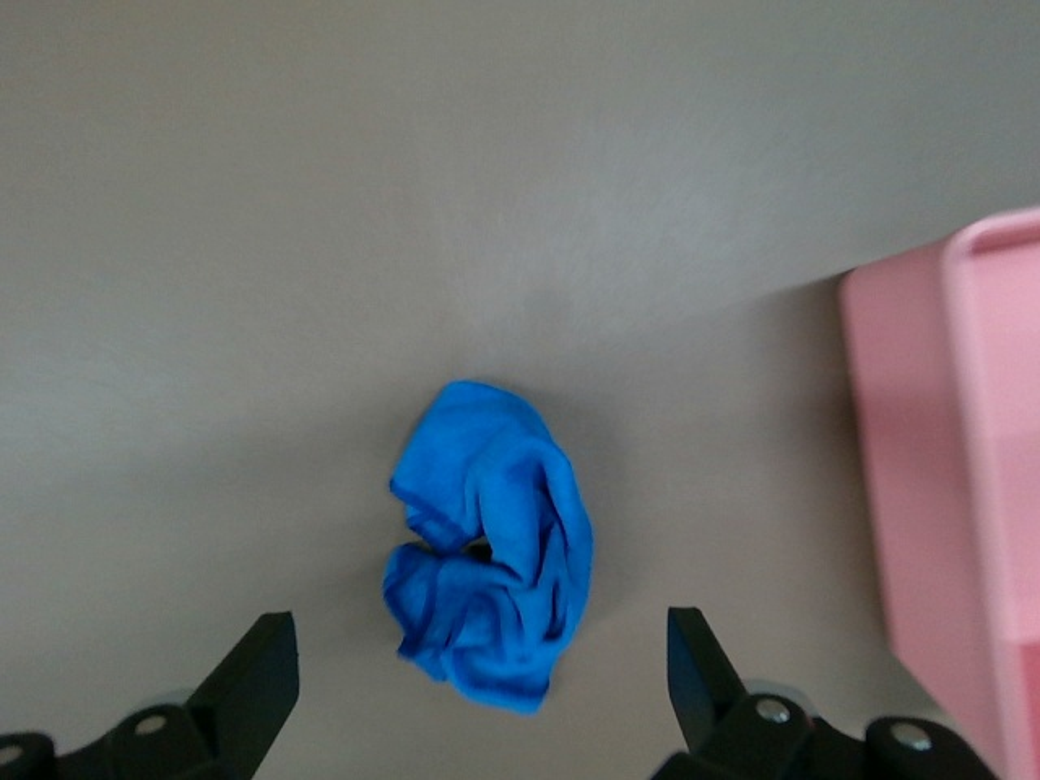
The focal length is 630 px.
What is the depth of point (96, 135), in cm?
30.8
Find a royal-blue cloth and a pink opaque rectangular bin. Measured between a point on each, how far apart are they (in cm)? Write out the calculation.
Royal-blue cloth: at (481, 475), depth ≈ 28.9 cm
Pink opaque rectangular bin: at (940, 316), depth ≈ 23.9 cm
Gap in the image plane ≈ 19.1 cm
Depth gap = 28.9 − 23.9 = 5.0 cm
Straight-line distance = √(gap in the image plane² + depth gap²) = √(19.1² + 5.0²) = 19.7 cm
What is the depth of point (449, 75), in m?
0.304
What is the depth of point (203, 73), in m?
0.304
